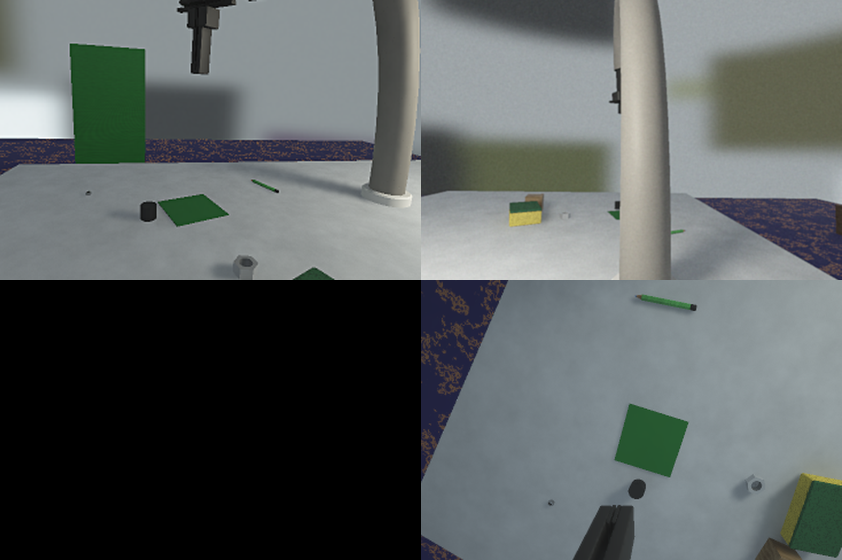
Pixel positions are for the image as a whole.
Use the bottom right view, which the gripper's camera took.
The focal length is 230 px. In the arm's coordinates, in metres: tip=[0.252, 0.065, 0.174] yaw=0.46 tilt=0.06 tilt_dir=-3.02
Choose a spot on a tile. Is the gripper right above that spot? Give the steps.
Tile: pixel (651, 440)
Where the gripper would land: (653, 441)
Offset right in the image: about -0.004 m
Offset up in the image: about 0.002 m
Image right, in the arm's axes = (cos(yaw), sin(yaw)) = (cos(0.46), sin(0.46)) = (0.896, 0.444)
Image up, in the arm's axes = (-sin(yaw), cos(yaw)) = (-0.444, 0.896)
Move = offset right * image right + offset up * image up = -0.004 * (0.896, 0.444) + 0.002 * (-0.444, 0.896) = (-0.004, 0.000) m
New position = tip + move = (0.252, 0.065) + (-0.004, 0.000) = (0.248, 0.065) m
Distance to move = sqrt((-0.004)^2 + 0.000^2) = 0.004 m
Lined up (within 0.02 m)? 0.004 < 0.02, so yes
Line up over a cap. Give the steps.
Cap: pixel (637, 489)
Where the gripper would land: (653, 441)
Offset right in the image: about -0.026 m
Offset up in the image: about -0.073 m
Image right, in the arm's axes = (cos(yaw), sin(yaw)) = (cos(0.46), sin(0.46)) = (0.896, 0.444)
Image up, in the arm's axes = (-sin(yaw), cos(yaw)) = (-0.444, 0.896)
Move = offset right * image right + offset up * image up = -0.026 * (0.896, 0.444) + (-0.073) * (-0.444, 0.896) = (0.009, -0.077) m
New position = tip + move = (0.252, 0.065) + (0.009, -0.077) = (0.261, -0.012) m
Distance to move = sqrt(0.009^2 + (-0.077)^2) = 0.078 m
Lined up before the move (within 0.02 m)? 0.078 >= 0.02, so no
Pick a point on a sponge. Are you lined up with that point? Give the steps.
Sponge: pixel (820, 514)
Where the gripper would land: (653, 441)
Offset right in the image: about 0.247 m
Offset up in the image: about -0.101 m
Image right, in the arm's axes = (cos(yaw), sin(yaw)) = (cos(0.46), sin(0.46)) = (0.896, 0.444)
Image up, in the arm's axes = (-sin(yaw), cos(yaw)) = (-0.444, 0.896)
Move = offset right * image right + offset up * image up = 0.247 * (0.896, 0.444) + (-0.101) * (-0.444, 0.896) = (0.266, 0.019) m
New position = tip + move = (0.252, 0.065) + (0.266, 0.019) = (0.518, 0.084) m
Distance to move = sqrt(0.266^2 + 0.019^2) = 0.267 m
Lined up (within 0.02 m)? 0.267 >= 0.02, so no
